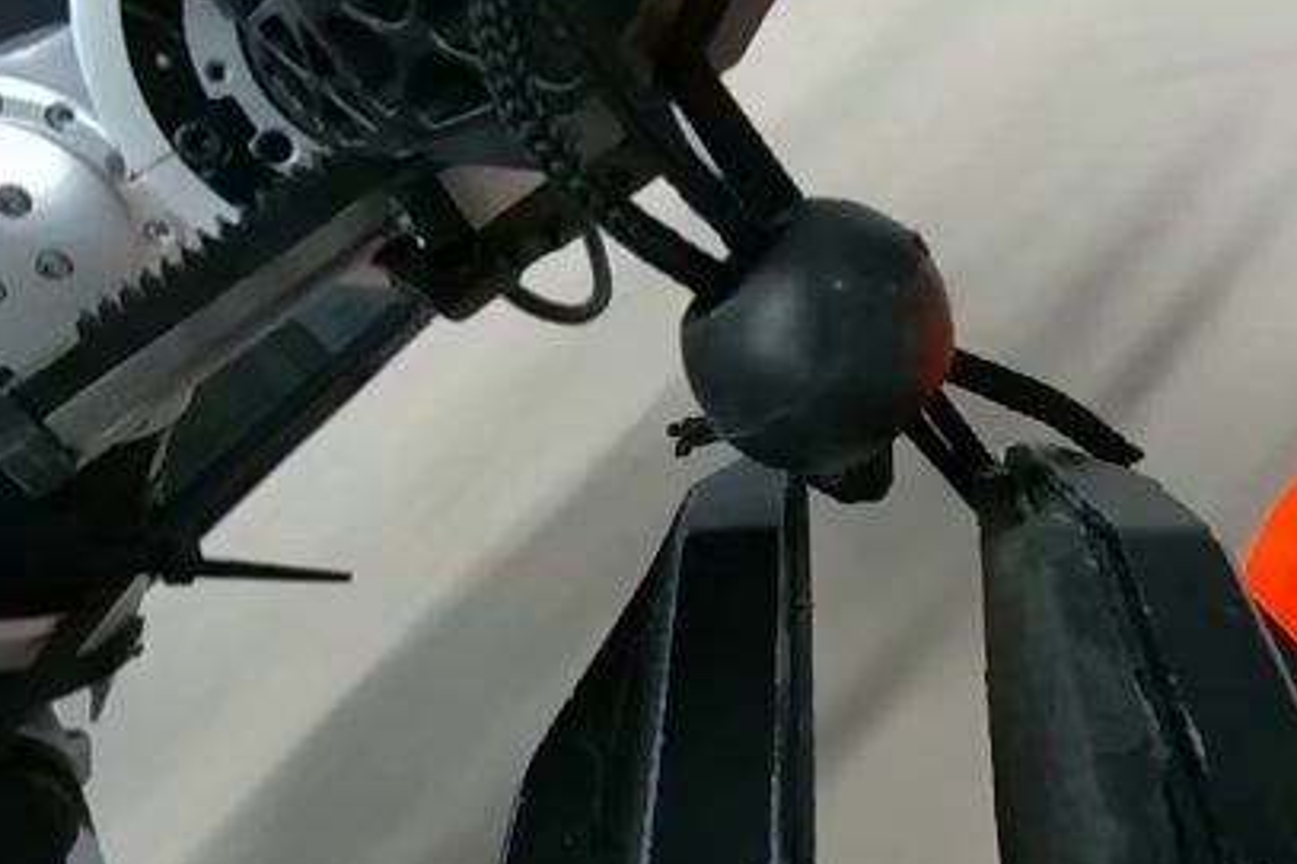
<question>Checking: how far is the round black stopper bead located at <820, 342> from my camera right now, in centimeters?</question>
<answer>Somewhere near 8.8 centimeters.</answer>
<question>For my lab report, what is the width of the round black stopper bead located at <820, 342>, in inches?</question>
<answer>Around 0.8 inches, I'd say.</answer>
